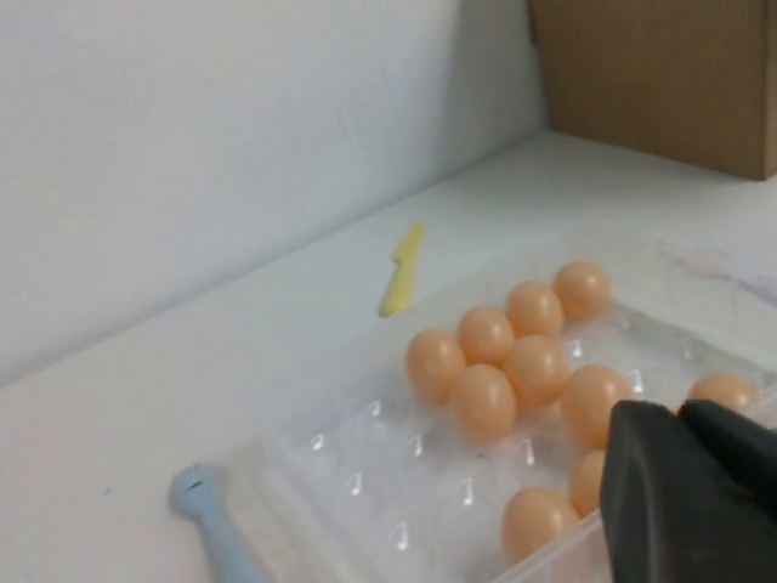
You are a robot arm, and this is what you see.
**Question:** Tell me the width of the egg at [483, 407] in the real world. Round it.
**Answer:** About 0.04 m.

